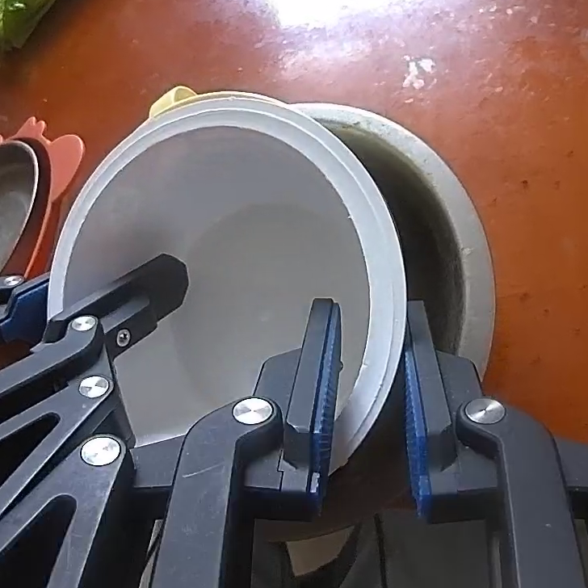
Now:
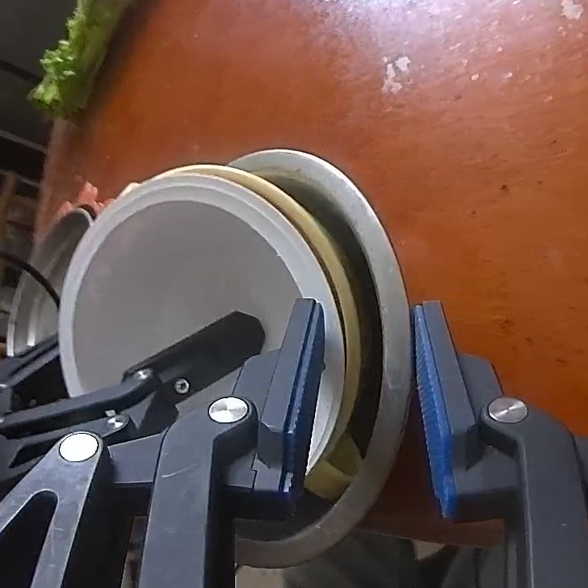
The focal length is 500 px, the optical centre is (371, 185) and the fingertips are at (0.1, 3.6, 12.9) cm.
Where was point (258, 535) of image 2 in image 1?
[275, 535]
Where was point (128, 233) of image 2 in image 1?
[167, 157]
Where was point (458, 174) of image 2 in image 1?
[480, 166]
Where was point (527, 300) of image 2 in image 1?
[545, 278]
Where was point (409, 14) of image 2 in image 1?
[434, 24]
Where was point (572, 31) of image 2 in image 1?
[587, 71]
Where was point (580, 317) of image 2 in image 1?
out of view
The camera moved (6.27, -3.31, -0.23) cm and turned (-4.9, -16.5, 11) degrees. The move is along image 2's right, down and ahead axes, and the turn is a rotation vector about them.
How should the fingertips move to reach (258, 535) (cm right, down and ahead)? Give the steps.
Match in image 1: (275, 535)
Lens distortion: too large to triangulate
Depth by eye ≈ 12.0 cm
Right of the camera ≈ -3.4 cm
Down from the camera ≈ 10.5 cm
Offset = (right, down, depth) − fingertips = (-3.4, 10.5, 12.0) − (0.1, 3.6, 12.9) = (-3.5, 6.9, -0.9) cm
Would the fingertips close on that exact spot? no
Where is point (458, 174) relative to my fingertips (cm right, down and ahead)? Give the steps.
Match in image 1: (480, 166)
Lens distortion: small
Without the rotation = (480, 166) rotated by (4.9, 16.5, -11) degrees = (636, 80)
Disparity in x = 636 − 458 = 178 px
Pixels from centre = 636 − 371 = 265 px
Depth = (focal length × move right − pixels from centre × move ahead) / disparity = (500 × 6.27 − 265 × (-0.23)) / 178 = (3135 − (-60.95)) / 178 = 3195.95 / 178 = 18.0 cm
Right of the camera = (x − centre x) × depth / focal length = (458 − 371) × 18.0 / 500 = 3.1 cm
Down from the camera = (y − centre y) × depth / focal length = (174 − 185) × 18.0 / 500 = -0.4 cm
Offset = (right, down, depth) − fingertips = (3.1, -0.4, 18.0) − (0.1, 3.6, 12.9) = (3.0, -4.0, 5.1) cm
Would the fingertips close on that exact spot? no
